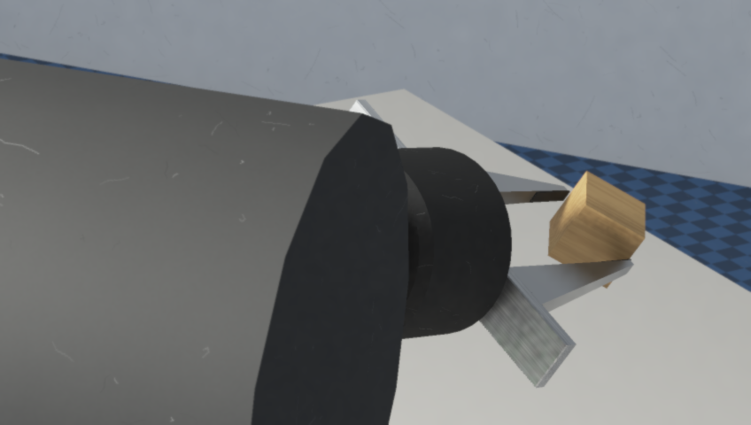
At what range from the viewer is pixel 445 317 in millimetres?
992

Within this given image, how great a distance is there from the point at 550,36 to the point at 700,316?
2079 millimetres

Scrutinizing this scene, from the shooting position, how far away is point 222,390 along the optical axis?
0.453m

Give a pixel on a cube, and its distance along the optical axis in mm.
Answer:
(596, 224), 1086 mm

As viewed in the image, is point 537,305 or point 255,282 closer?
point 255,282

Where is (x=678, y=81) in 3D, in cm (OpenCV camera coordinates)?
(39.6, -17.2, 355.7)

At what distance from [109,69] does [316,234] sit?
134.08 inches

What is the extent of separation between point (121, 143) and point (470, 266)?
0.513 metres

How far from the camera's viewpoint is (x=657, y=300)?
61.32 inches

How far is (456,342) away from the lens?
149.4cm

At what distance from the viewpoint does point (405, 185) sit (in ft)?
1.747

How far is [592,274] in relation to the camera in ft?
3.489

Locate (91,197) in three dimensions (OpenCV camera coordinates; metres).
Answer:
(-0.049, -0.003, 0.470)

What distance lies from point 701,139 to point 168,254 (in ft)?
10.333

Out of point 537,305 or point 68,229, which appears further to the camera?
point 537,305

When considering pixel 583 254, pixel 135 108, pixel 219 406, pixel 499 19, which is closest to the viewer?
pixel 219 406

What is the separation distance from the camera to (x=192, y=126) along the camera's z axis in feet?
1.583

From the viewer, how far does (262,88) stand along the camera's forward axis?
3779mm
